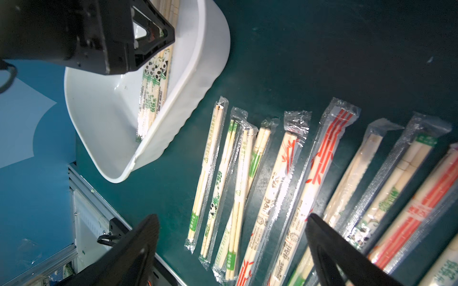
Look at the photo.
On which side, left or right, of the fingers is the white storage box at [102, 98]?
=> Left.
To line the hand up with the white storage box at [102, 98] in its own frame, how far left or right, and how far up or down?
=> Left by 0.197m / up by 0.026m.
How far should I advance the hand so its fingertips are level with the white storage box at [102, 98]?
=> 0.181m.
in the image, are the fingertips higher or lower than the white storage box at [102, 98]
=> Lower.
